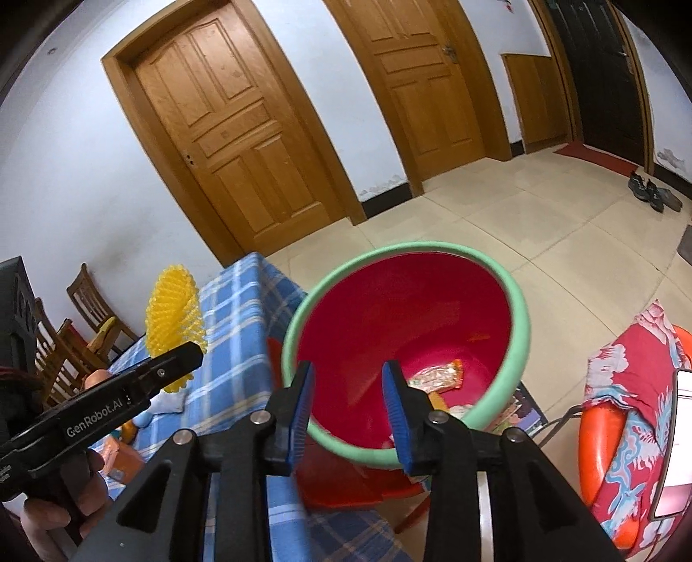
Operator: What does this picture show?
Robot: A black gripper is in a tiled room with wooden doors, near a red basin with a green rim and a table covered with a blue plaid cloth.
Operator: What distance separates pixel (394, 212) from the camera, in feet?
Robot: 5
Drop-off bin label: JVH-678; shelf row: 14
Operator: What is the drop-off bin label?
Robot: JVH-678
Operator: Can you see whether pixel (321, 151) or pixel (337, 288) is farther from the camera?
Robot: pixel (321, 151)
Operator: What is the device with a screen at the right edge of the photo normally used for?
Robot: It looks like a phone, which is normally used for calls, messages and apps.
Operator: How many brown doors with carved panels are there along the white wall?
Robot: Two
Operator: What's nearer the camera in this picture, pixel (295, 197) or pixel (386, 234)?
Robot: pixel (386, 234)
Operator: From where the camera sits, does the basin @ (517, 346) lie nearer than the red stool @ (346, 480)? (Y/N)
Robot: Y
